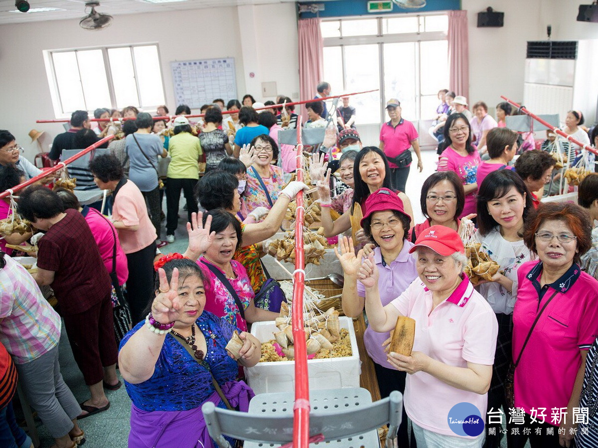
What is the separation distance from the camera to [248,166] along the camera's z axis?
344 cm

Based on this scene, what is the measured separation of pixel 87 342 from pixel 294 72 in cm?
804

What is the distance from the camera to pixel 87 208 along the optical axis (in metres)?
2.97

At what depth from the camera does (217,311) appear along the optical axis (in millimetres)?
1824

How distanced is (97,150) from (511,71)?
8.72 metres

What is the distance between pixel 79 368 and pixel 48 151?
28.5 feet

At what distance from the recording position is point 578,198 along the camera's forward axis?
2.27 meters

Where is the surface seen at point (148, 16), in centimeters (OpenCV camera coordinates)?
(-305, -421, 945)

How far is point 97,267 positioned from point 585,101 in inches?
308

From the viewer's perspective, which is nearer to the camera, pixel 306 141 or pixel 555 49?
pixel 306 141

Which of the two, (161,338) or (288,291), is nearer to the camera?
(161,338)

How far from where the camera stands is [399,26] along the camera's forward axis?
32.4ft

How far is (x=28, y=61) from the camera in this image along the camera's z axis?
9820 millimetres

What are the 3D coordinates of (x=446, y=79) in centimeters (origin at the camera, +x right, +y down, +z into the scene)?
(314, -307, 991)

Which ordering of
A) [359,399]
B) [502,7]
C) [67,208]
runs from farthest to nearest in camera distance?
[502,7] → [67,208] → [359,399]

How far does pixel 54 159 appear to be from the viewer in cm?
526

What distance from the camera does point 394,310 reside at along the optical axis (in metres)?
1.75

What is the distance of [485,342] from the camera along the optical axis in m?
1.44

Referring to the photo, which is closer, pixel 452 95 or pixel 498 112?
pixel 498 112

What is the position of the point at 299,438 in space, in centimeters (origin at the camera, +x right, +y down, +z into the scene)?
(0, 38, 82)

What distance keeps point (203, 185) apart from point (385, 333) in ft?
3.82

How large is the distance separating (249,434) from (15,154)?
3467 mm

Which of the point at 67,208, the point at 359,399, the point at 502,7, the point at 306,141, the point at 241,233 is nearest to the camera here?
the point at 359,399
